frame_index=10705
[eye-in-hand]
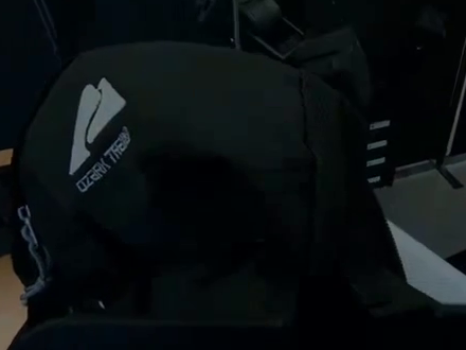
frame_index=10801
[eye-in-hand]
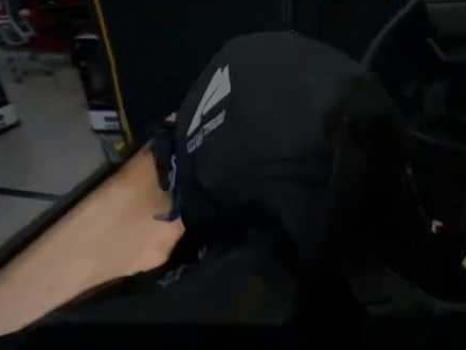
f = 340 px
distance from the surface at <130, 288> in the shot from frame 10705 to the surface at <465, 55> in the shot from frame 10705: 197.8 cm
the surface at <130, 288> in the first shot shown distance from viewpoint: 10.5 cm
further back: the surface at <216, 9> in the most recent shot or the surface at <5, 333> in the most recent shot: The surface at <216, 9> in the most recent shot
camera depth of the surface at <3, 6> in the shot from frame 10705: 103.6 cm
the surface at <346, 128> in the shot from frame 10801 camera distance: 9.1 cm
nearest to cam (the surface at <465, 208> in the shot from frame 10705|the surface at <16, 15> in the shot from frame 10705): The surface at <16, 15> in the shot from frame 10705
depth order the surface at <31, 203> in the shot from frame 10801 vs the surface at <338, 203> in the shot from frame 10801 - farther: The surface at <31, 203> in the shot from frame 10801
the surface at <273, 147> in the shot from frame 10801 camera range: 9.4 cm
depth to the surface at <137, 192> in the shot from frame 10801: 64.6 cm
